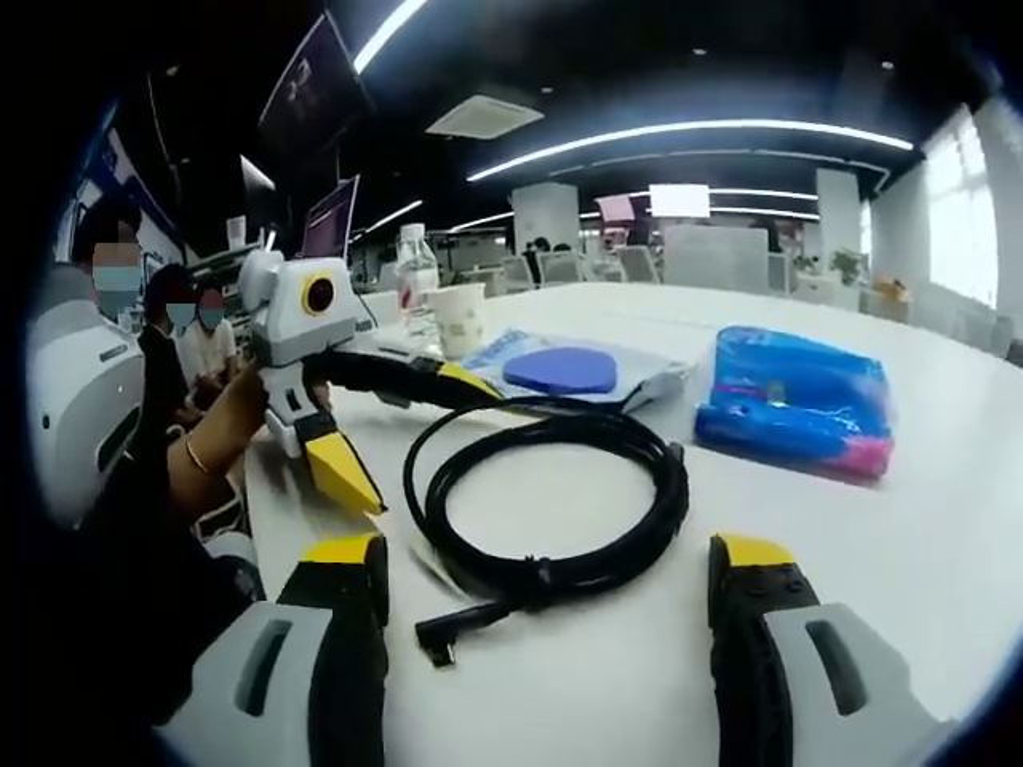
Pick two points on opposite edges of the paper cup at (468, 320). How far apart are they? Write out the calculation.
Actual size ≈ 5.9 cm
Opposite edges: (437, 324), (487, 319)
Size in the image = √((487 − 437)² + (324 − 319)²) = 50 px
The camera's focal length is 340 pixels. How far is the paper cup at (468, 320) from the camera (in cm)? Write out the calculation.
Distance = focal length × actual size / size in the image = 340 × 5.9 / 50 = 40.1 cm
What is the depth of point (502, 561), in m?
0.11
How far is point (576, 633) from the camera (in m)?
0.09
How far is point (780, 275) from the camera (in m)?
1.80
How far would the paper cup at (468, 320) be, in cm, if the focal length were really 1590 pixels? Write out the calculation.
Distance = focal length × actual size / size in the image = 1590 × 5.9 / 50 = 187.6 cm
